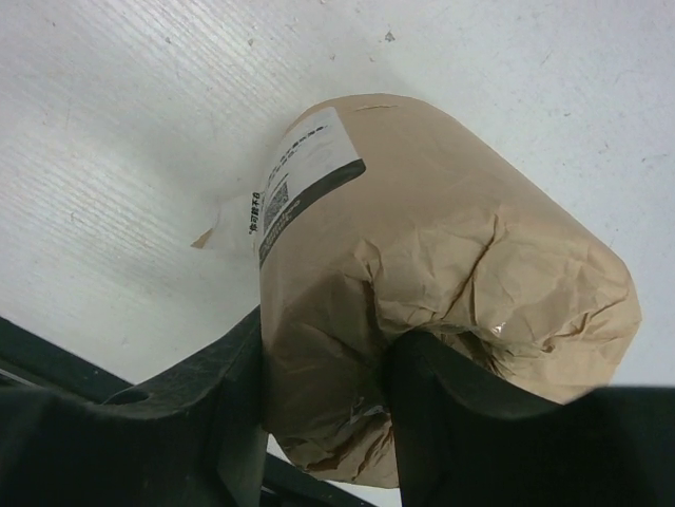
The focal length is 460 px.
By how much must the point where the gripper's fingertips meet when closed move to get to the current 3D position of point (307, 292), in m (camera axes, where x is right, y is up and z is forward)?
(-0.004, 0.010, -0.050)

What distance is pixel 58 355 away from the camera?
0.734ft

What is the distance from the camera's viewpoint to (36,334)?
21.9cm

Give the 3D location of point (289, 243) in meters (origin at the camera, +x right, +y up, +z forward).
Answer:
(-0.012, 0.002, 0.114)

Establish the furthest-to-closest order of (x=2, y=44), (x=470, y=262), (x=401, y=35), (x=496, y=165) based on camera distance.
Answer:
(x=401, y=35) → (x=2, y=44) → (x=496, y=165) → (x=470, y=262)

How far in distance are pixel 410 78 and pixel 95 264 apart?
18.2 cm

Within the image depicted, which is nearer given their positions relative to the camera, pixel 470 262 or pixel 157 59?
pixel 470 262

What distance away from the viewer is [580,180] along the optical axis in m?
0.284

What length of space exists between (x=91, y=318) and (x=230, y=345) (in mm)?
157

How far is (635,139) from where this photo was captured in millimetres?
287

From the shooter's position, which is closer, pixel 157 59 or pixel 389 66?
pixel 157 59

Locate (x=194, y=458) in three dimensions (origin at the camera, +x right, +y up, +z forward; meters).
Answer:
(-0.018, -0.026, 0.059)

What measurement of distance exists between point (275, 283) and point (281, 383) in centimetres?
2.3

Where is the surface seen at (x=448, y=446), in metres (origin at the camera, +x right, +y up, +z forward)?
(0.015, -0.026, 0.061)

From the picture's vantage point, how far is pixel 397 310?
10.0 centimetres

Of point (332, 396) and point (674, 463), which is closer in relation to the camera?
point (674, 463)

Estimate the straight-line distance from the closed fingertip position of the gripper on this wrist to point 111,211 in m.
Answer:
0.127

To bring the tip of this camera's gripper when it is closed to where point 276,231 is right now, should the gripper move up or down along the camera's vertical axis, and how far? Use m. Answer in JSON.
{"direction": "up", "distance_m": 0.024}

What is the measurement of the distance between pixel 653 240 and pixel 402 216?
29.6cm

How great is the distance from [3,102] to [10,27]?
0.098 ft

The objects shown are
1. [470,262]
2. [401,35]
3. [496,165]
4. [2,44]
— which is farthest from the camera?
[401,35]

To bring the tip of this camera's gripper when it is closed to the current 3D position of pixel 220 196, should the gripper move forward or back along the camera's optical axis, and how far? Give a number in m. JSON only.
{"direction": "forward", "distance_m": 0.076}

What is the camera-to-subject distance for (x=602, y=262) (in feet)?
0.359

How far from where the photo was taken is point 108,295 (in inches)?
8.80

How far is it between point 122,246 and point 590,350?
0.199 metres

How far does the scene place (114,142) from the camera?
0.206 meters

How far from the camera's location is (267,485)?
0.281 metres
